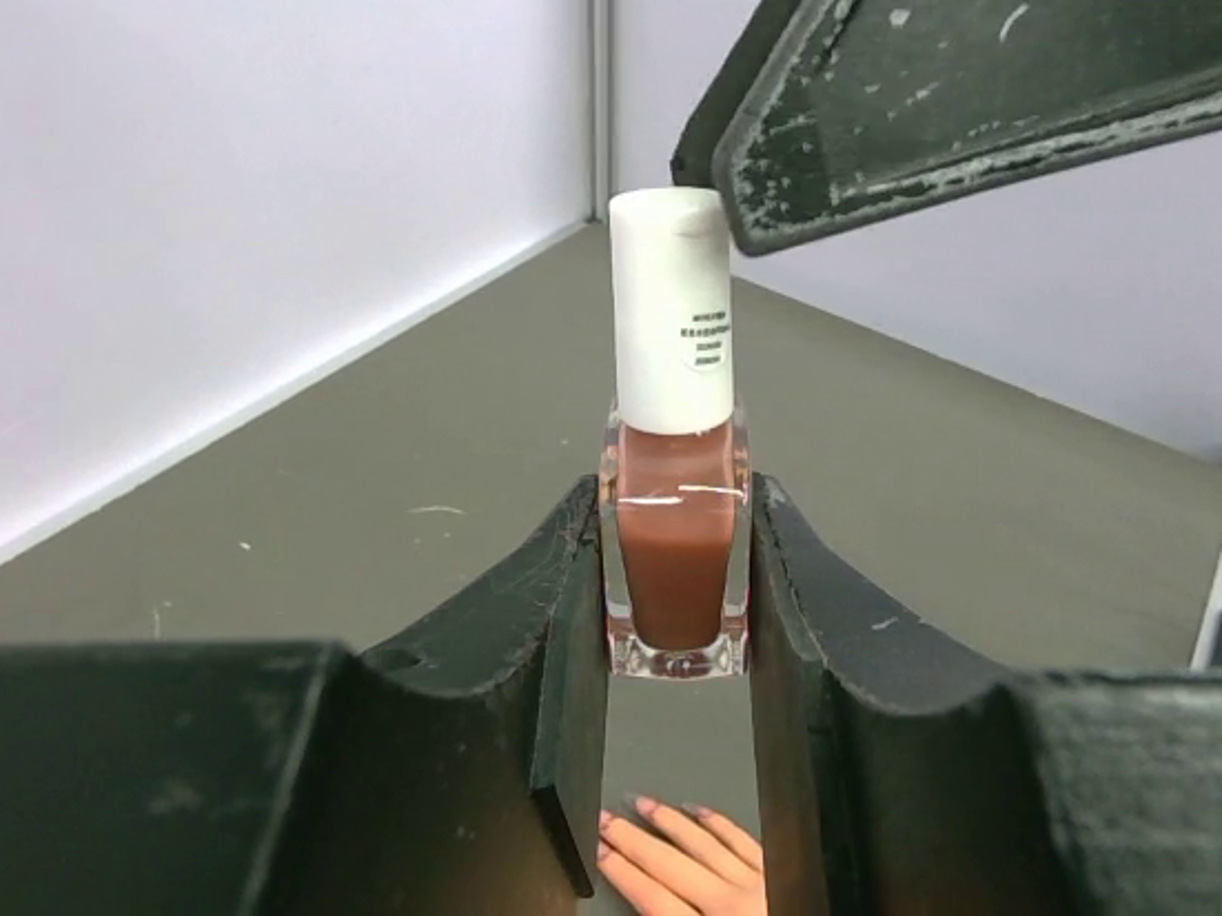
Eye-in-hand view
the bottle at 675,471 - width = 2 centimetres
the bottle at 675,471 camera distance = 11 centimetres
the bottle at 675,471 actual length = 7 centimetres
